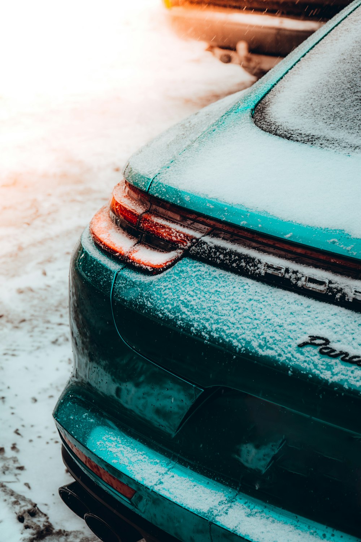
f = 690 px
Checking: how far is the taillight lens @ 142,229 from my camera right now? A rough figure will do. I'd say 253 centimeters.
